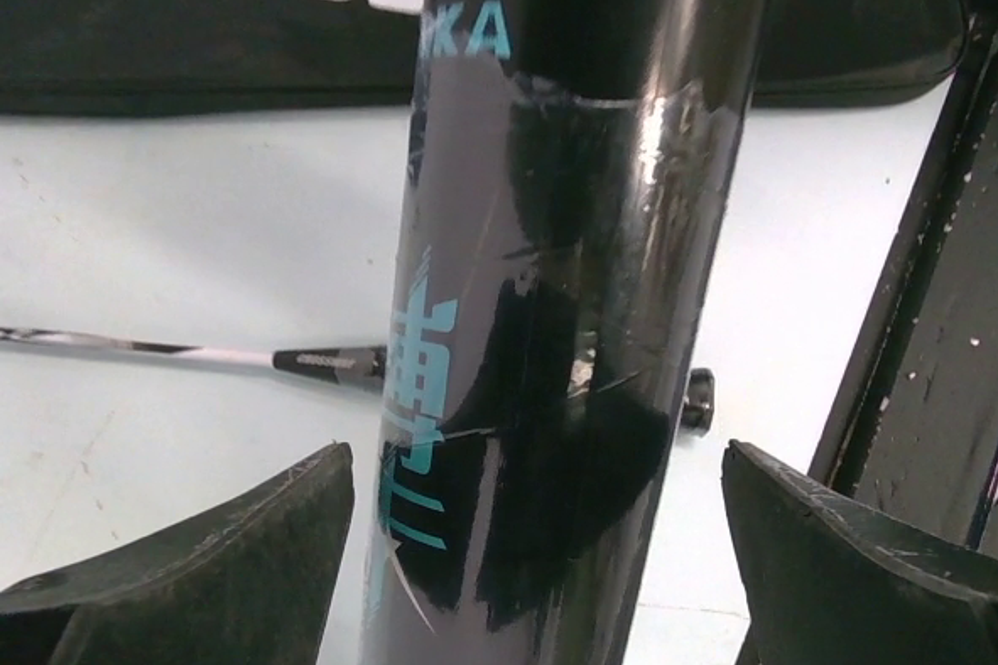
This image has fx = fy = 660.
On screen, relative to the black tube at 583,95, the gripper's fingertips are lower.
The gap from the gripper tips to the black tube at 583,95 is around 77 millimetres.
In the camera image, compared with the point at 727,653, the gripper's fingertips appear higher.
